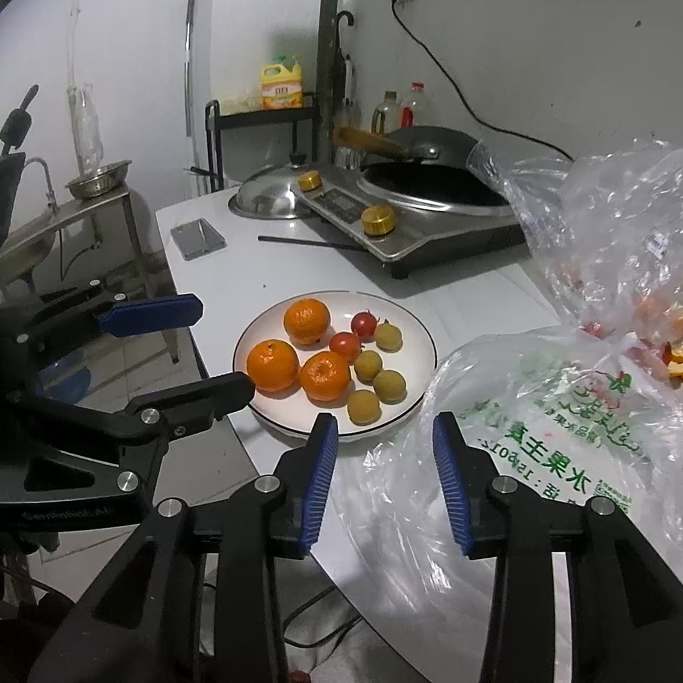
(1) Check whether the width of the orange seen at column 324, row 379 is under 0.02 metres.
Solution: nope
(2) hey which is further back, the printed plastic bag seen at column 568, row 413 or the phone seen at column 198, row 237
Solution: phone
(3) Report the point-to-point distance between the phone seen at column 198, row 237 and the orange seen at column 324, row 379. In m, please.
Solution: 0.436
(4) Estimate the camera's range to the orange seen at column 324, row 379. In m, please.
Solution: 0.252
